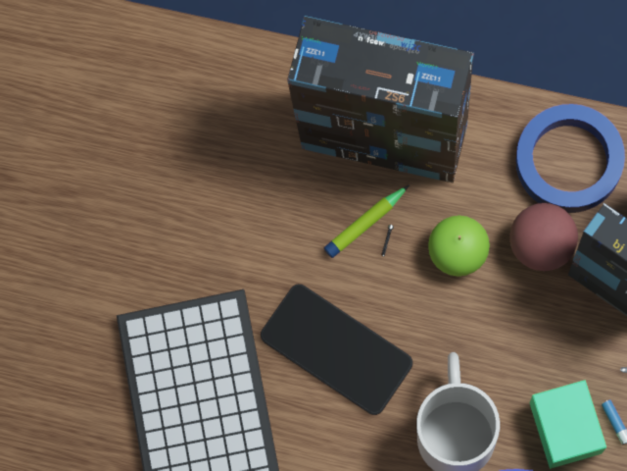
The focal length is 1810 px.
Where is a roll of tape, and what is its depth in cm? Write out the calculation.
Pixel: (581, 121)
Edge pixels: (555, 204), (585, 107)
Apparent span = √((585 − 555)² + (204 − 107)²) = 102 px
Physical span ≈ 10.5 cm
Distance from the camera = focal length × physical span ÷ apparent span = 1810 × 10.5 ÷ 102 = 186.3 cm
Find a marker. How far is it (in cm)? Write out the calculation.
Pixel: (362, 223)
Edge pixels: (327, 253), (409, 185)
Apparent span = √((409 − 327)² + (253 − 185)²) = 107 px
Physical span ≈ 10.9 cm
Distance from the camera = focal length × physical span ÷ apparent span = 1810 × 10.9 ÷ 107 = 184.4 cm
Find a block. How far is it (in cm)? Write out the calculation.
Pixel: (567, 424)
Edge pixels: (556, 388), (578, 459)
Apparent span = √((578 − 556)² + (459 − 388)²) = 74 px
Physical span ≈ 7.0 cm
Distance from the camera = focal length × physical span ÷ apparent span = 1810 × 7.0 ÷ 74 = 171.2 cm
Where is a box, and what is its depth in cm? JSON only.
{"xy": [380, 98], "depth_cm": 163.1}
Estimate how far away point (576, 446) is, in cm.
171.4
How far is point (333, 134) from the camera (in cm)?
177.4
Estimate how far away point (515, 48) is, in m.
2.600
